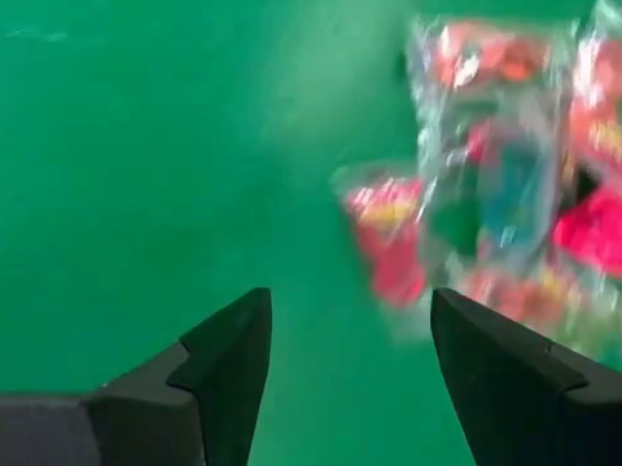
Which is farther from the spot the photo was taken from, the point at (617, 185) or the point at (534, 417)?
That's the point at (617, 185).
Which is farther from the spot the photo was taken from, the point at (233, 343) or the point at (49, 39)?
That's the point at (49, 39).
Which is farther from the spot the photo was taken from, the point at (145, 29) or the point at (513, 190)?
That's the point at (513, 190).
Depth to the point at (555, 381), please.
The point at (555, 381) sits about 2.4 in away.
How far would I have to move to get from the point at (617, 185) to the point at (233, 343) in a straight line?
It's about 6.6 in.
